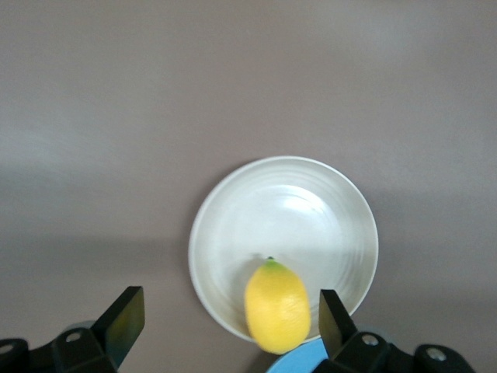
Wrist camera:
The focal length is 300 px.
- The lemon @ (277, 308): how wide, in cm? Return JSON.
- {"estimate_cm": 6.1}
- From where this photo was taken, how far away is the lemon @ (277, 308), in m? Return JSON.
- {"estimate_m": 0.275}
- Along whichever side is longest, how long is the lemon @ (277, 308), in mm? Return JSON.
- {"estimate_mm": 89}
